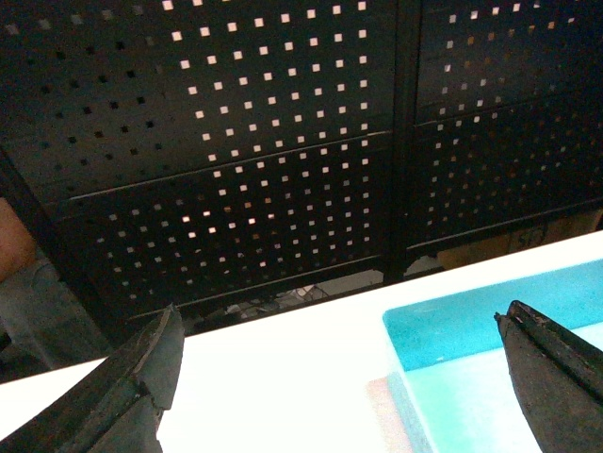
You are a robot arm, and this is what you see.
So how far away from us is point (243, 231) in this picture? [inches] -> That's 27.7 in.
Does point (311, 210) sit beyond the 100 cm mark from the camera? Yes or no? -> no
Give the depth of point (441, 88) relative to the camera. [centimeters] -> I'd say 65.1 cm.
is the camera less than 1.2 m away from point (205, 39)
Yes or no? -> yes
